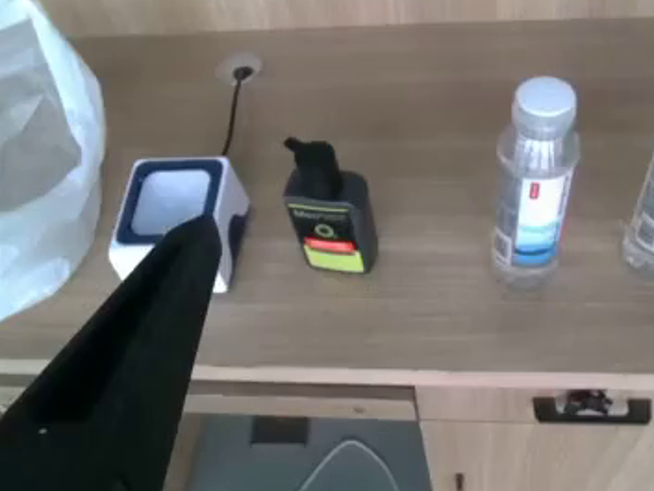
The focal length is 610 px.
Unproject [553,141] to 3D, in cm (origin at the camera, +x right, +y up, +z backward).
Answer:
(15.2, 6.9, -39.0)

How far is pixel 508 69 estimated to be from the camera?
0.68 metres

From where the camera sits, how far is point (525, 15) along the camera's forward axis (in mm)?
704

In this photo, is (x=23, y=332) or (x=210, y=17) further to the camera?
(x=210, y=17)

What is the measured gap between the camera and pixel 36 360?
54.4 cm

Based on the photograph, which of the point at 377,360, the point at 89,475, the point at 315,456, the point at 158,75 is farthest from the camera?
the point at 315,456

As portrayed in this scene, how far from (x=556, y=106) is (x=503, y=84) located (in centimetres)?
30.9

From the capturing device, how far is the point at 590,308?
49.9 centimetres

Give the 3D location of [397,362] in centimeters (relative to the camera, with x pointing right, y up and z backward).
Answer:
(6.2, -9.8, -50.3)

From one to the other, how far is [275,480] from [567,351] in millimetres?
754

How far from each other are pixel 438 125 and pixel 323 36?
0.662 ft

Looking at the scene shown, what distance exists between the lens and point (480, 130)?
2.083ft

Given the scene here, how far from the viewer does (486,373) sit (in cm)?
48.5

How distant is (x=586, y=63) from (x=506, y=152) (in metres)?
0.34

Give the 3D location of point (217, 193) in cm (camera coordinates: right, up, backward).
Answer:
(-9.7, 4.8, -58.2)

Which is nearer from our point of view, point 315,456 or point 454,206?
point 454,206

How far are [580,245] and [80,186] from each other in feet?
1.60

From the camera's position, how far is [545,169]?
0.40 meters

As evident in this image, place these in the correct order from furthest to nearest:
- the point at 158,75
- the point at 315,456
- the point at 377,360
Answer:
the point at 315,456
the point at 158,75
the point at 377,360

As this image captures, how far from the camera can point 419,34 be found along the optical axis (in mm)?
727

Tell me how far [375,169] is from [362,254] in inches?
5.07

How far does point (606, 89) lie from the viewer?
641mm

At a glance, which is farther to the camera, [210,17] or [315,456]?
[315,456]
